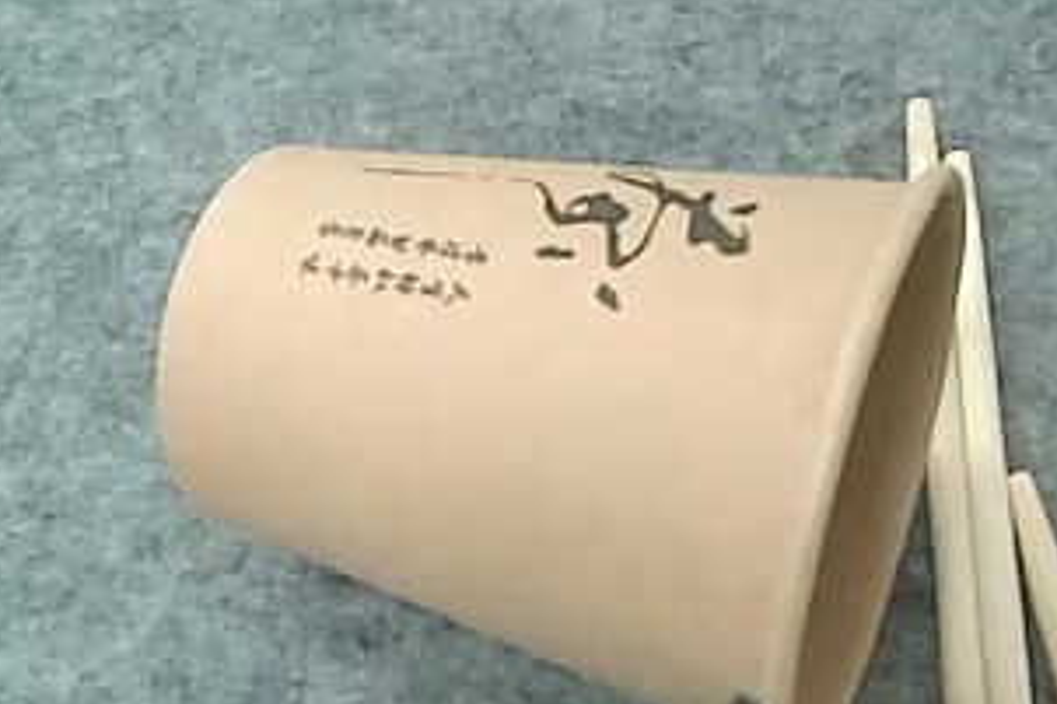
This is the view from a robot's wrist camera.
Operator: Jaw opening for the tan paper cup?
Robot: 2.1in.
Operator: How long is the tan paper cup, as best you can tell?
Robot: 3.7in.
